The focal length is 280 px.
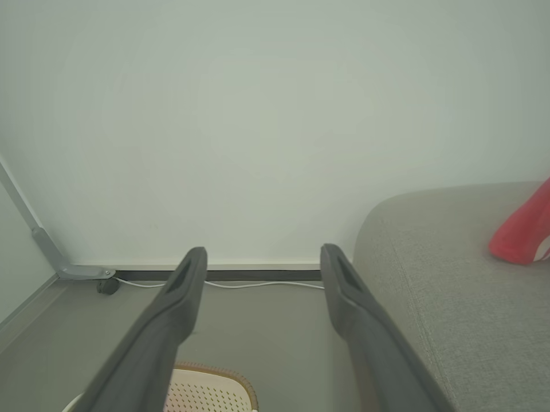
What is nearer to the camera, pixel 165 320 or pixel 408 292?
pixel 165 320

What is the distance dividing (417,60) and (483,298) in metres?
0.468

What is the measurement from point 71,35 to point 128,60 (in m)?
0.136

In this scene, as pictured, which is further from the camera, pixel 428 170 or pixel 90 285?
pixel 90 285

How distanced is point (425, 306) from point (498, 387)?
9.9cm

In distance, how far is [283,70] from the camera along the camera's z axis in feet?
1.965

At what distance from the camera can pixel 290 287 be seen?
84.7 centimetres

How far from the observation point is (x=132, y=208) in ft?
2.686

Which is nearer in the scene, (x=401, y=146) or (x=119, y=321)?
(x=401, y=146)

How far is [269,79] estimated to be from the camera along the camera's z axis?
0.611 metres

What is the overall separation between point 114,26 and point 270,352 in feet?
2.624

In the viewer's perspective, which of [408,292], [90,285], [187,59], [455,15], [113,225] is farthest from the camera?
[90,285]

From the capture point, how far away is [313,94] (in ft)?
2.020

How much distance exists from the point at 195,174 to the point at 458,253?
0.603m

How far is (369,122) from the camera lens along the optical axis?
63.0 cm

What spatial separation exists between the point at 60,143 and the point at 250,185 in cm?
53.0

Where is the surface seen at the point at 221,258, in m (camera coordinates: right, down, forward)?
(-0.172, 0.165, 0.874)

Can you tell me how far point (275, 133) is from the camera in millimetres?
665

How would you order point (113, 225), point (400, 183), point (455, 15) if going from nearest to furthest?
point (455, 15)
point (400, 183)
point (113, 225)

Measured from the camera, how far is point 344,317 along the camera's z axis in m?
0.085

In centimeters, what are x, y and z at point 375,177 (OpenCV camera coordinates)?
(23.8, -6.7, 69.2)

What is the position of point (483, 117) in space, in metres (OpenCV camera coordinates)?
(0.421, -0.180, 0.596)

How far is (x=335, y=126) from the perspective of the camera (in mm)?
643
